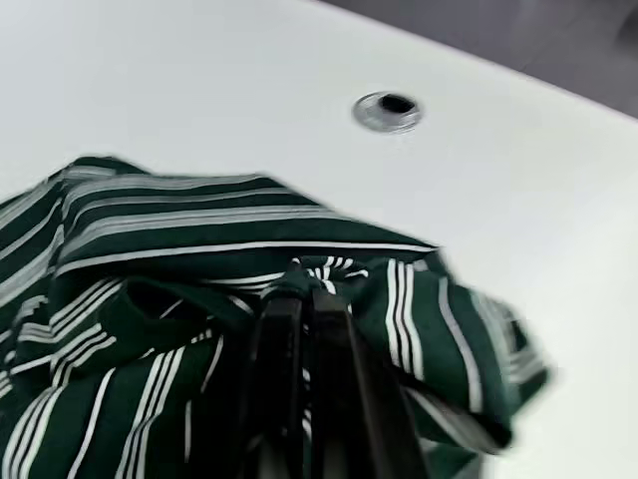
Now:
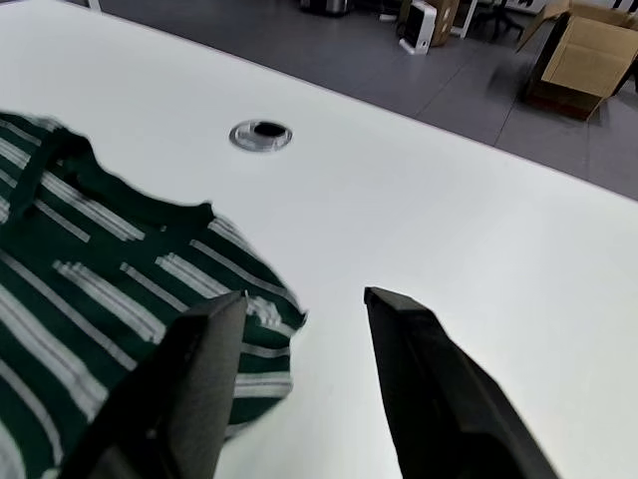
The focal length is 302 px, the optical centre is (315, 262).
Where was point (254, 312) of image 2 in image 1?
hidden
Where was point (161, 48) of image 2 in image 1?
out of view
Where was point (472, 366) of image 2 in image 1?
on the gripper
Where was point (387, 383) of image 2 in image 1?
on the gripper
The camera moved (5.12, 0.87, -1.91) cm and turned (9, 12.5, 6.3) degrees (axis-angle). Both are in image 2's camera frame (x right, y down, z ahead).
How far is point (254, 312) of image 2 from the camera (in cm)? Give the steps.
Same point in image 1: hidden, so can't triangulate
Estimated depth ≈ 18.9 cm
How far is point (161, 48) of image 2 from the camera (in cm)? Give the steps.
Same point in image 1: out of view, so can't triangulate
Estimated depth ≈ 46.3 cm
